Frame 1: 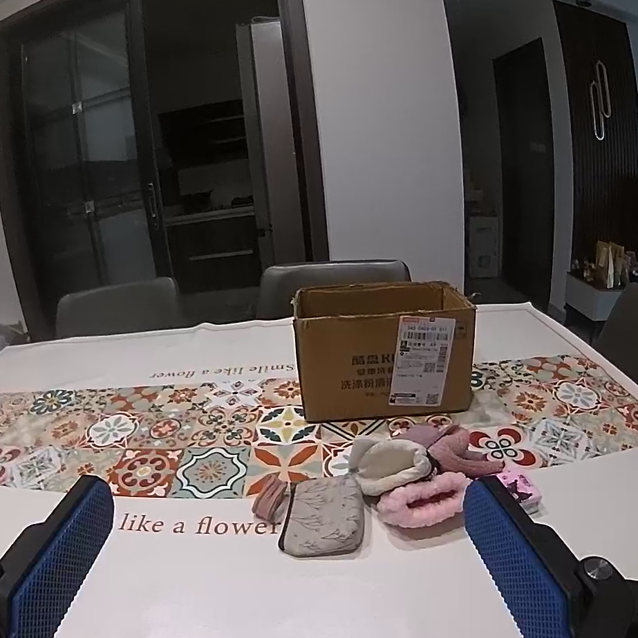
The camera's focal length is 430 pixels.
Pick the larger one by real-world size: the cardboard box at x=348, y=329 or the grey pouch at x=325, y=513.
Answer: The cardboard box
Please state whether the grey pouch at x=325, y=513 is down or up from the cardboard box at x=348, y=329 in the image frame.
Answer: Down
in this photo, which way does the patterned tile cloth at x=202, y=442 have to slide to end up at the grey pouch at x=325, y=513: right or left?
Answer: Right
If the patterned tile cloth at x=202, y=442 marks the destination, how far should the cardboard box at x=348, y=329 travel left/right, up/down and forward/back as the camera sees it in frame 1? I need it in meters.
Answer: Left 0.190 m; down 0.149 m; forward 0.050 m
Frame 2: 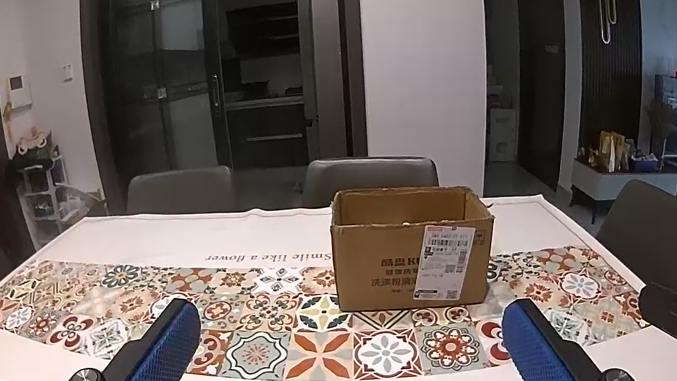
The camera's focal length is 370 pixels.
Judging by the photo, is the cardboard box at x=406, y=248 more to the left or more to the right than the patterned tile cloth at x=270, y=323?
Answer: Right
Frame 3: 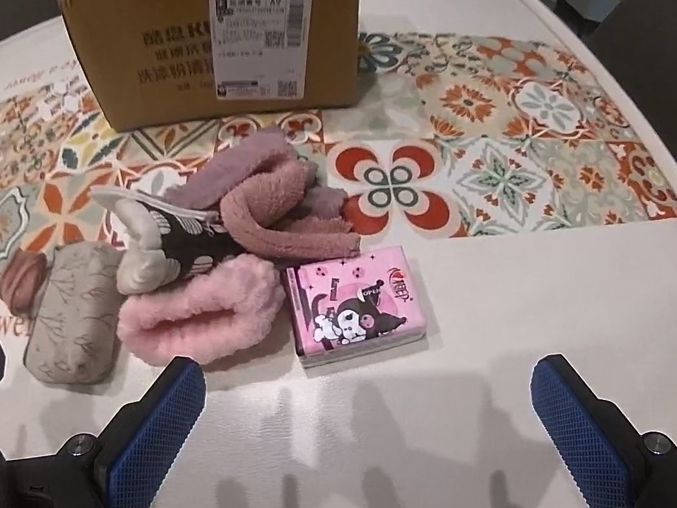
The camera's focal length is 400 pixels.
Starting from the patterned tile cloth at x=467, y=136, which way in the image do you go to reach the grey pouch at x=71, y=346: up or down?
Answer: Down
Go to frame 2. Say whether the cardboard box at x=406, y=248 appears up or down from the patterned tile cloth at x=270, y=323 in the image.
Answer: Up
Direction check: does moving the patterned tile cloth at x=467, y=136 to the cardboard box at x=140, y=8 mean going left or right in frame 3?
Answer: Left
